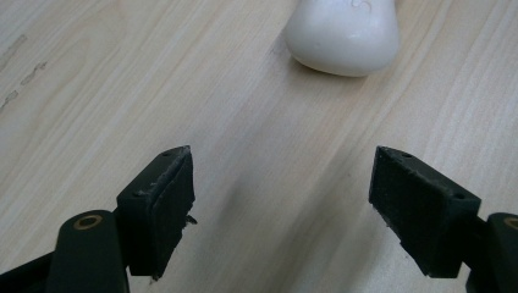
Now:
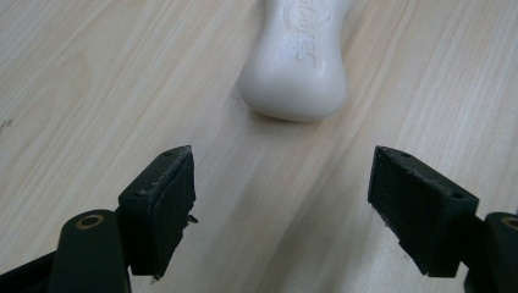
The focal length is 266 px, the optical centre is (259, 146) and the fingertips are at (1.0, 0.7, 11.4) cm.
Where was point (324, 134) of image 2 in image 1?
[368, 93]
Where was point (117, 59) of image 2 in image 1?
[155, 8]
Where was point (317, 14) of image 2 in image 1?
out of view
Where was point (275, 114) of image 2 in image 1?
[321, 66]
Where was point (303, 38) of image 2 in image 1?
out of view
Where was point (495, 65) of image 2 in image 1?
out of view
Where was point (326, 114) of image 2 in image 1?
[376, 67]
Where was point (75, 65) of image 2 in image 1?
[111, 13]
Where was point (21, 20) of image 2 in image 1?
out of view
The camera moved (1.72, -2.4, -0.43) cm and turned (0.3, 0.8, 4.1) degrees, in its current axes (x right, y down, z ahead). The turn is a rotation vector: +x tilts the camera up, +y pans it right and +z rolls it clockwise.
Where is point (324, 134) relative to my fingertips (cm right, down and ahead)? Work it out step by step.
Same point in image 1: (368, 93)
Lens distortion: small
With the camera's turn undone = (368, 93) rotated by (-0.3, -0.8, -4.1) degrees = (360, 87)
Shift in y = 87 − 134 = -47 px
Pixels from centre = 87 − 146 = -59 px
Depth = (focal length × move down − pixels from centre × move ahead) / shift = (266 × (-2.4) − (-59) × (-0.43)) / (-47) = (-638.4 − 25.37) / (-47) = -663.77 / (-47) = 14.1 cm
Right of the camera = (x − centre x) × depth / focal length = (324 − 259) × 14.1 / 266 = 3.4 cm
Down from the camera = (y − centre y) × depth / focal length = (134 − 146) × 14.1 / 266 = -0.6 cm
Offset = (right, down, depth) − fingertips = (3.4, -0.6, 14.1) − (1.0, 0.7, 11.4) = (2.4, -1.3, 2.7) cm
Would the fingertips close on that exact spot? no
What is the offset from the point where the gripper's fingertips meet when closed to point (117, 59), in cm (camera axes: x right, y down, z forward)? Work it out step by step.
Same point in image 1: (155, 8)
Lens distortion: small
With the camera's turn undone = (155, 8) rotated by (-0.3, -0.8, -4.1) degrees = (141, 17)
Shift in y = 17 − 59 = -42 px
Pixels from centre = 17 − 146 = -129 px
Depth = (focal length × move down − pixels from centre × move ahead) / shift = (266 × (-2.4) − (-129) × (-0.43)) / (-42) = (-638.4 − 55.47) / (-42) = -693.87 / (-42) = 16.5 cm
Right of the camera = (x − centre x) × depth / focal length = (117 − 259) × 16.5 / 266 = -8.8 cm
Down from the camera = (y − centre y) × depth / focal length = (59 − 146) × 16.5 / 266 = -5.4 cm
Offset = (right, down, depth) − fingertips = (-8.8, -5.4, 16.5) − (1.0, 0.7, 11.4) = (-9.8, -6.1, 5.1) cm
Would the fingertips close on that exact spot? no
